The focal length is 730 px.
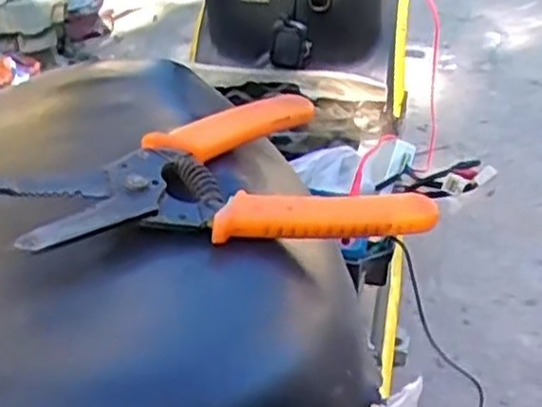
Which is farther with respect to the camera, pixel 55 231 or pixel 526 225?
pixel 526 225

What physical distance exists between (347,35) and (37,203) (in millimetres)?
609

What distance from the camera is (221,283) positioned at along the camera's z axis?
24.5 centimetres

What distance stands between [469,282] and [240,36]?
684mm

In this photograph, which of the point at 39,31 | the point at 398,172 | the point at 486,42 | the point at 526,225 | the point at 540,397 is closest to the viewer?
the point at 398,172

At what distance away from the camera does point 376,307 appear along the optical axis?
2.390 ft

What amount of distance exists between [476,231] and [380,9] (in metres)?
0.679

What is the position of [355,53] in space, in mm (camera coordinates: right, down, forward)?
(97, -172, 840)

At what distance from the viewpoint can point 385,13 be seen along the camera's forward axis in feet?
2.713

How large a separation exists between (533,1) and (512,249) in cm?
136.0

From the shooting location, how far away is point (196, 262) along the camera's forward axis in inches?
9.80

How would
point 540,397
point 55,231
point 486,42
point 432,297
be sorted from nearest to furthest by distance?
point 55,231
point 540,397
point 432,297
point 486,42

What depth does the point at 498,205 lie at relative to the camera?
4.658 feet

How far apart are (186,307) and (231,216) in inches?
1.48

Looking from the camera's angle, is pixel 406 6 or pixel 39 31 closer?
pixel 406 6

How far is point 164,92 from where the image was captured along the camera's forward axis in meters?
0.369

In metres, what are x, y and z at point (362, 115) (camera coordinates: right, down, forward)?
(0.103, -0.099, 0.824)

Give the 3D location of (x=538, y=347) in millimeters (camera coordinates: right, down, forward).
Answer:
(427, 230, 1174)

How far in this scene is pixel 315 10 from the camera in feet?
2.550

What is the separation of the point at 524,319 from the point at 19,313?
1126 millimetres

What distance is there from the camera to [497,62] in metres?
2.021

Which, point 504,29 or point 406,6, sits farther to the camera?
point 504,29

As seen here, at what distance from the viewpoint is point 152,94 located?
0.364 meters
